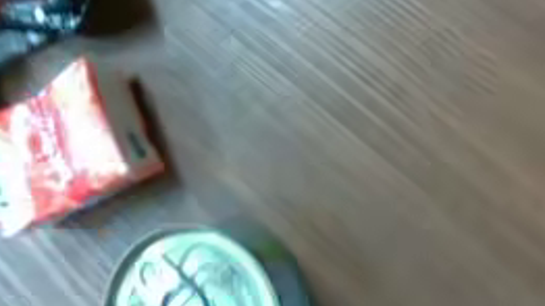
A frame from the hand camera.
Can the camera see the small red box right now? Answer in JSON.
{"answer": true}
